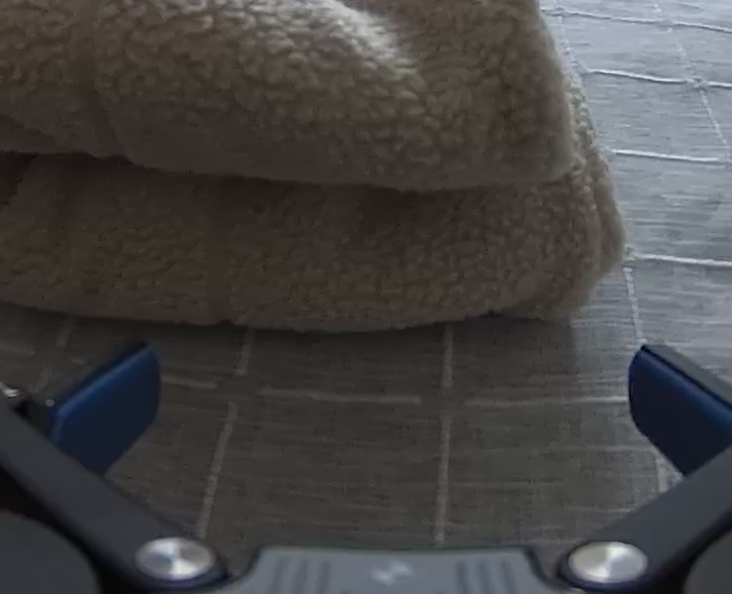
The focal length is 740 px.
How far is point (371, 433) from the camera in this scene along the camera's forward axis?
0.235 m

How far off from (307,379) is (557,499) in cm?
9.2

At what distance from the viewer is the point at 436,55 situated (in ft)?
0.582

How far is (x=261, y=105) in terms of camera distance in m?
0.175

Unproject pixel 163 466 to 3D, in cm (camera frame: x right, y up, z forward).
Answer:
(-6.5, -5.6, 22.7)

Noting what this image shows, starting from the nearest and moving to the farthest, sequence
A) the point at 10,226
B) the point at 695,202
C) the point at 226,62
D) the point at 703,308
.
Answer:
the point at 226,62
the point at 10,226
the point at 703,308
the point at 695,202

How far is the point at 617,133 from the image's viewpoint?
335 millimetres

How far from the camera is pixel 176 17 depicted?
0.173 metres

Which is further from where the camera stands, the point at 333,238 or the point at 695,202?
the point at 695,202

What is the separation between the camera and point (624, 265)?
0.279 m

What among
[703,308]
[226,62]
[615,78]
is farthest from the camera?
[615,78]

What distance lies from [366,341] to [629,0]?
0.316m

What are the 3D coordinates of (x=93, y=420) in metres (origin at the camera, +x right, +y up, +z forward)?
(-0.041, -0.020, 0.107)

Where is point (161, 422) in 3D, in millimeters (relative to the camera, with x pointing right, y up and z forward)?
(-68, -43, 239)

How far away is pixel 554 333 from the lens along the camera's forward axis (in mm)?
259

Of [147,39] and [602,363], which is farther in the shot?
[602,363]

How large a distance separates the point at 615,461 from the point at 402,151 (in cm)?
12.3

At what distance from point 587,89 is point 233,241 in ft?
0.720

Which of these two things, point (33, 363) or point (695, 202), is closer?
point (33, 363)

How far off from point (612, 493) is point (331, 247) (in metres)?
0.118

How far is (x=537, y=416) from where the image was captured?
0.236m

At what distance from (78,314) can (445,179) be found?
0.161 m

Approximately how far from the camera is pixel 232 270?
0.768ft
